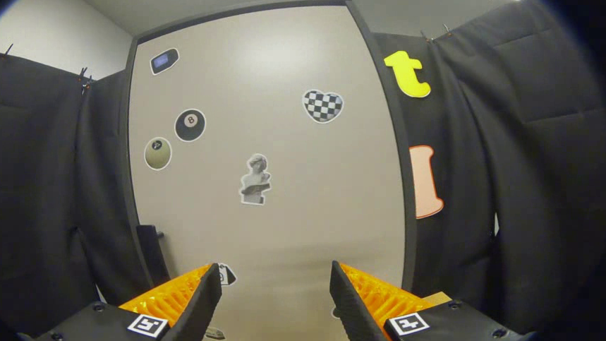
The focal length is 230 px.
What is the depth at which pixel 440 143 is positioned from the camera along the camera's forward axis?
90.9cm

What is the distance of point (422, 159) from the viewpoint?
0.86m

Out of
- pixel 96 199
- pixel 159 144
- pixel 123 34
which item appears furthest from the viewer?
pixel 123 34

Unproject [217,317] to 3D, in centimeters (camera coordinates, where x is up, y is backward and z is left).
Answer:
(-25.4, -25.8, 12.1)

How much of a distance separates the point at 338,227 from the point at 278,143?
0.14 meters

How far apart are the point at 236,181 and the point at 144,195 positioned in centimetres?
14.0

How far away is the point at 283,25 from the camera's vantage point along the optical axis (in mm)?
275

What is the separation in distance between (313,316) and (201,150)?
0.30 m

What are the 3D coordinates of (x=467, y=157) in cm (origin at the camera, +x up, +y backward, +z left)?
(6.4, -79.1, -71.6)

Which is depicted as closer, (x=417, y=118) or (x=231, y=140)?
(x=231, y=140)

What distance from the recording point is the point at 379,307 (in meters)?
0.09

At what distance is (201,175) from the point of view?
259 millimetres

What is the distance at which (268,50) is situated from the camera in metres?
0.27

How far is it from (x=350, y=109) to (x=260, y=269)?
256 mm

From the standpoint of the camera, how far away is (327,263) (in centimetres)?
26.4

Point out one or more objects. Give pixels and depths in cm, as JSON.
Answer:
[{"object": "handle", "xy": [152, 254], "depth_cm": 21.9}, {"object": "door", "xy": [266, 197], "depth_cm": 26.2}]

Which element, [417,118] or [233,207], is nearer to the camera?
[233,207]

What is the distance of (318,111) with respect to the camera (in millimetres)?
269
